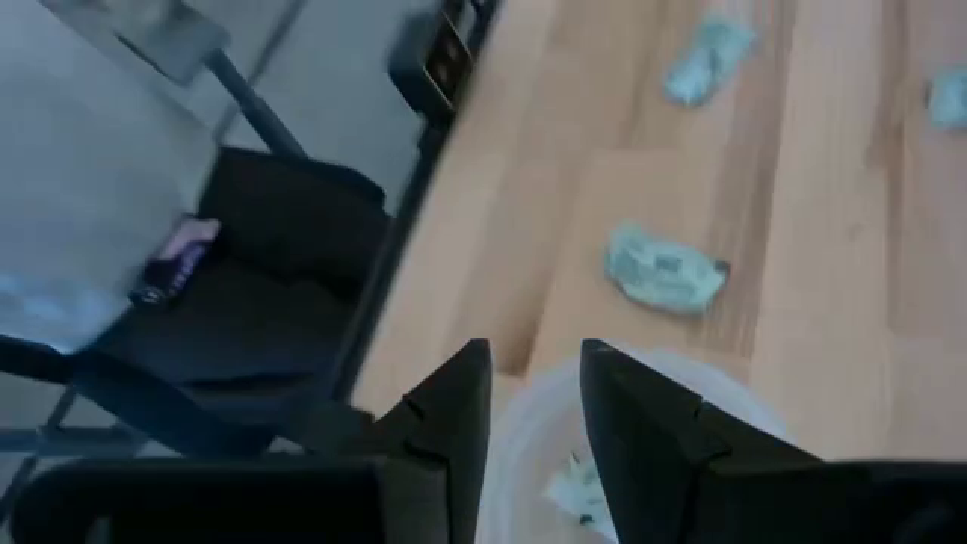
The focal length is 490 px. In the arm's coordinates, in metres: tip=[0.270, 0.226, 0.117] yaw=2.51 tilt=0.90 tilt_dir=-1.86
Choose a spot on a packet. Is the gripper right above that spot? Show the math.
Packet: pixel (582, 491)
Where the gripper would land: (620, 435)
Gap right in the image ≈ -0.018 m
Gap up in the image ≈ -0.022 m
Image right, in the arm's axes = (cos(yaw), sin(yaw)) = (cos(2.51), sin(2.51)) = (-0.807, 0.590)
Image up, in the arm's axes = (-sin(yaw), cos(yaw)) = (-0.590, -0.807)
Move = gap right × image right + gap up × image up = -0.018 × (-0.807, 0.590) + (-0.022) × (-0.590, -0.807) = (0.028, 0.007) m
Goal = tip + move = (0.270, 0.226) + (0.028, 0.007) = (0.298, 0.233) m
Distance to move = √(0.028² + 0.007²) = 0.029 m
Lined up (within 0.02 m)? 0.029 ≥ 0.02, so no
